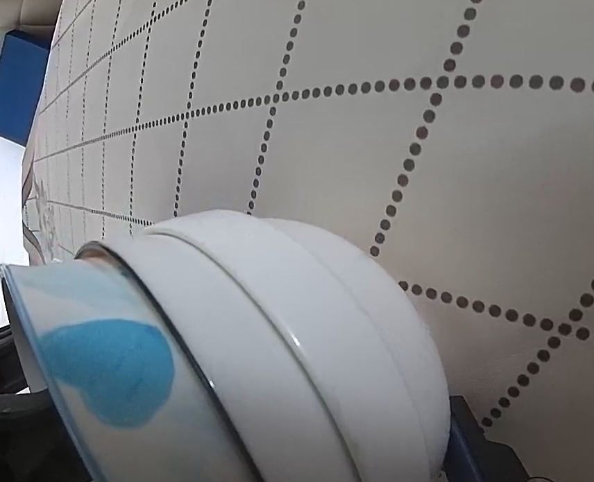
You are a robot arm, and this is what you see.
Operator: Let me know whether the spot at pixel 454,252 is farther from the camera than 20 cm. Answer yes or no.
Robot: no
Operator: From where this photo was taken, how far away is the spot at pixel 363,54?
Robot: about 10.9 cm
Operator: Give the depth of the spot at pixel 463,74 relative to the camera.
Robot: about 9.0 cm
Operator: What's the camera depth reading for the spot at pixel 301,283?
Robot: about 7.9 cm
